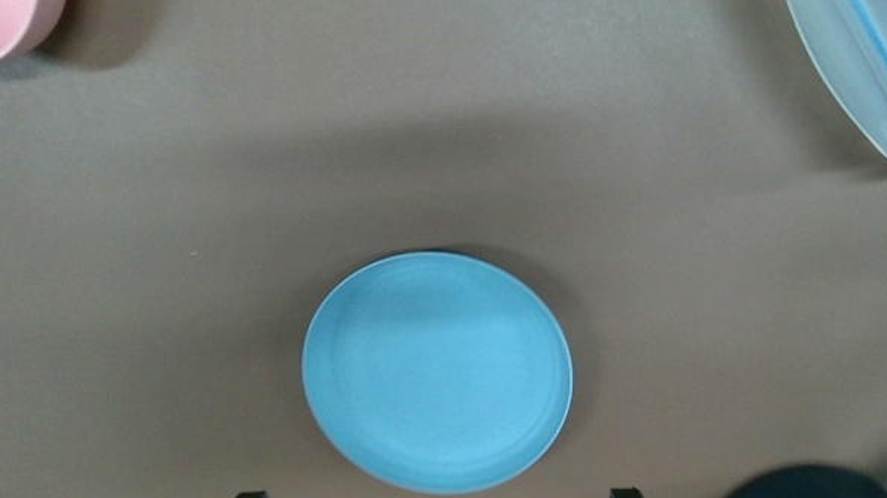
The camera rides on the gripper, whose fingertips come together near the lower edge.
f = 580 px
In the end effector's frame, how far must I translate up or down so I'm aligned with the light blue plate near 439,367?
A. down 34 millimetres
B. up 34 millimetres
A
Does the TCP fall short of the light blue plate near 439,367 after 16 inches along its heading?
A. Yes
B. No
B
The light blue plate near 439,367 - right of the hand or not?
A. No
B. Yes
A
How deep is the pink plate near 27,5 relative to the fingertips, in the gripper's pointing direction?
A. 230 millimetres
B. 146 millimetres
A
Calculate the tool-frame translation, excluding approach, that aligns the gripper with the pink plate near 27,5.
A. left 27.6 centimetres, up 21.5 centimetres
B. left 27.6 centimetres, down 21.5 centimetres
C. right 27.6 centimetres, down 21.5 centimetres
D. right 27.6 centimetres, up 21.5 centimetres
A
